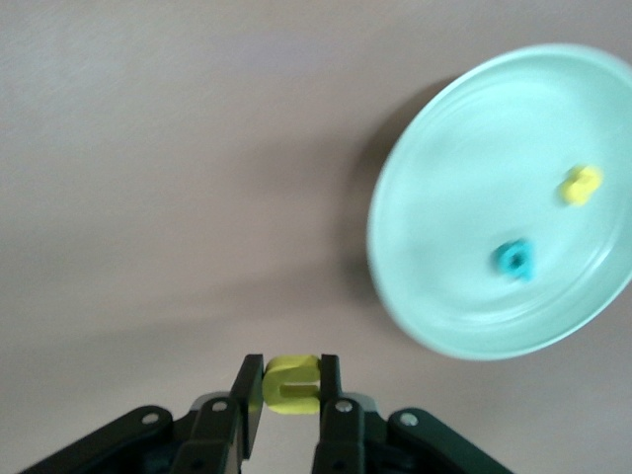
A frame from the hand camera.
what's the real distance the green plate at x=463, y=197 to the spot at x=1, y=206
I need it in cm. Round it. Tell me briefly. Answer: Close to 28cm.
Of the spot at x=249, y=54 and the spot at x=445, y=197, is the latter farther from the camera? Answer: yep
What depth would a depth sensor at the camera report for the green plate at x=463, y=197? I need it in cm. Round it. Answer in a sentence. Answer: Its depth is about 25cm.
Estimate depth: the spot at x=300, y=379. I need it in cm. Round it. Answer in a sentence. Answer: I'd say 14cm.
Estimate the camera's range to the spot at x=553, y=71. I need it in cm. Round it. Answer in a sentence. Answer: It's about 22cm away.
Report the depth value at the spot at x=593, y=87. I need it in cm. Round it. Tell me briefly. Answer: About 23cm.
Range to the spot at x=1, y=206? I need it in cm. Round it. Tell me briefly. Answer: Looks like 22cm.
